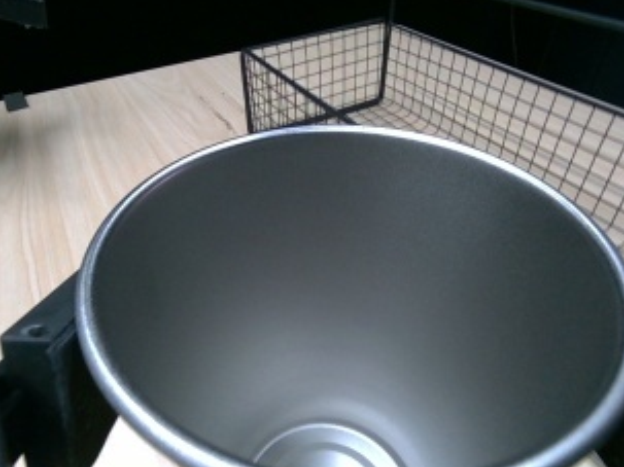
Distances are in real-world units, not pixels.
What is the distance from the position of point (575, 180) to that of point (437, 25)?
1233 mm

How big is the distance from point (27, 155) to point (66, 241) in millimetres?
144

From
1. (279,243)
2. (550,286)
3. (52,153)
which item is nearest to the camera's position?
(550,286)

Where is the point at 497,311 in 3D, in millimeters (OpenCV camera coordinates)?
(38, 16, 94)

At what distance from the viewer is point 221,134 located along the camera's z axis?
406mm

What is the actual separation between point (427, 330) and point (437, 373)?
1.0 cm

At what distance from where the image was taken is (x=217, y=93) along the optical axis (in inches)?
18.77

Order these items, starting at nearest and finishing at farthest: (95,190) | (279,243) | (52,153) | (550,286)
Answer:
(550,286)
(279,243)
(95,190)
(52,153)

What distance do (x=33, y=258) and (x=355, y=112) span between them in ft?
0.997

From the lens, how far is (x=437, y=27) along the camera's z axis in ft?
4.610

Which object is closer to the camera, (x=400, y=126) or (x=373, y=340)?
(x=373, y=340)

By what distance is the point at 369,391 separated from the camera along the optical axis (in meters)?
0.127

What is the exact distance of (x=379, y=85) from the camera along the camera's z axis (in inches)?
17.52

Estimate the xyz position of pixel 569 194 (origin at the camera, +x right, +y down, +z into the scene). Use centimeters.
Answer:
(18.4, -2.8, 33.0)

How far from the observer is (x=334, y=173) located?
0.348 feet

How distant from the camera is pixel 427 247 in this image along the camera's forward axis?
0.104 meters

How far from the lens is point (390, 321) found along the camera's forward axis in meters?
0.117

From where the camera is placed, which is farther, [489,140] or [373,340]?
[489,140]

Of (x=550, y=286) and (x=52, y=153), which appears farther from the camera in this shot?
(x=52, y=153)

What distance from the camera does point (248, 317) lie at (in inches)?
4.41

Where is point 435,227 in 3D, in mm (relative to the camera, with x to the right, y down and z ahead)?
(27, -1, 101)

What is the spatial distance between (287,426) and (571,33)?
1.702 meters

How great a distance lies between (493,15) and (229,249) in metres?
1.647
